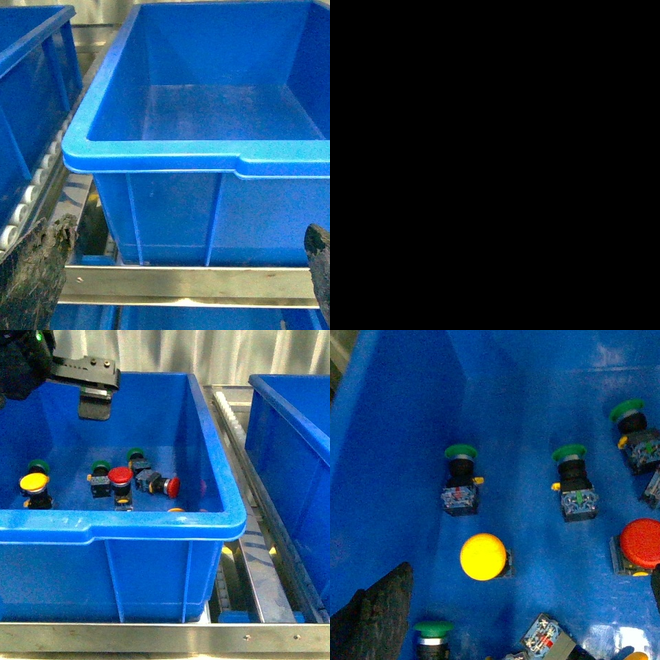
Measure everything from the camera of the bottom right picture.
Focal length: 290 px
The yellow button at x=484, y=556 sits 23 cm from the camera.
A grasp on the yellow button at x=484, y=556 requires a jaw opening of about 4 cm.
